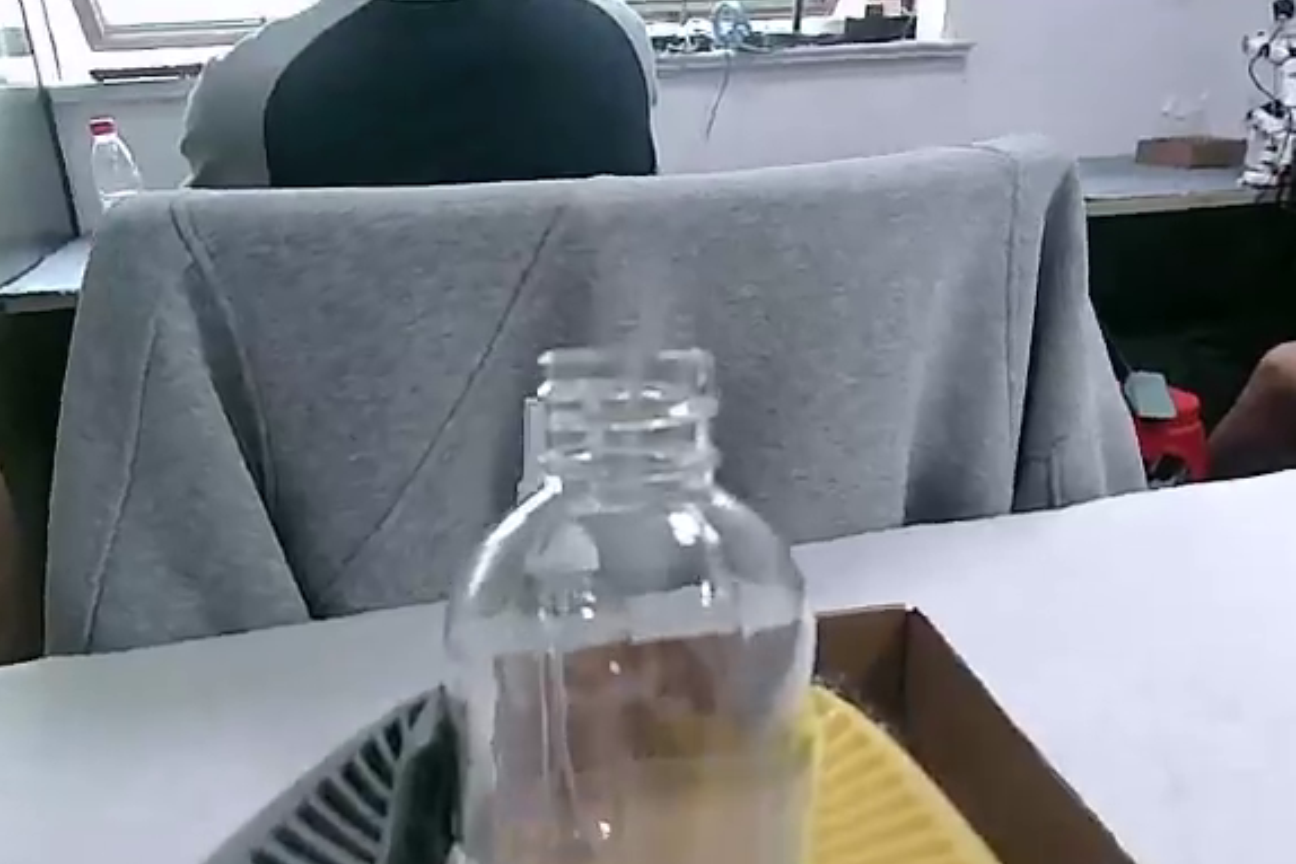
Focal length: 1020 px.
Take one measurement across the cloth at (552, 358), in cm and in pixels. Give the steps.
Real size ≈ 52.4 cm
Endpoints: (59, 434), (1084, 278)
Size in pixels = √((1084 − 59)² + (434 − 278)²) = 1037 px
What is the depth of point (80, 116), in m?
1.864
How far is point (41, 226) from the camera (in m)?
1.635
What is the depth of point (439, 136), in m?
0.781
